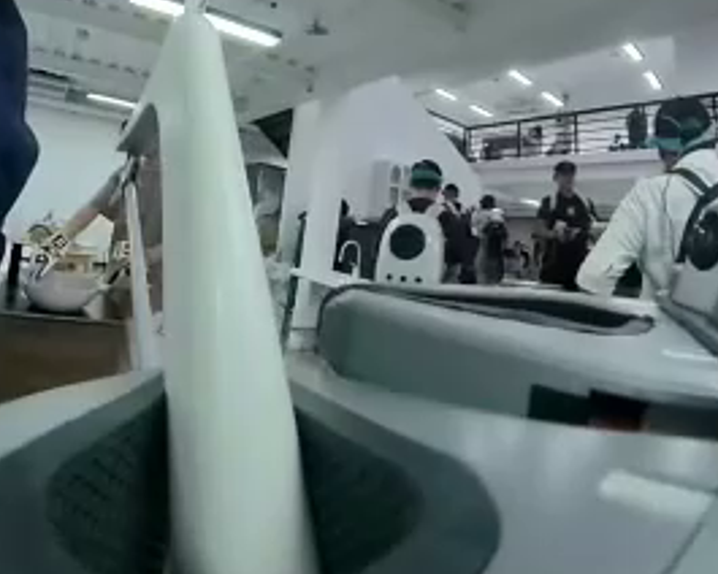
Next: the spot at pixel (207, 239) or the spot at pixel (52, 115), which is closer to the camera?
the spot at pixel (207, 239)
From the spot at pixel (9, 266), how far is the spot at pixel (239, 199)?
roughly 1.84 meters
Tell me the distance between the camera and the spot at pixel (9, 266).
roughly 1.31 meters
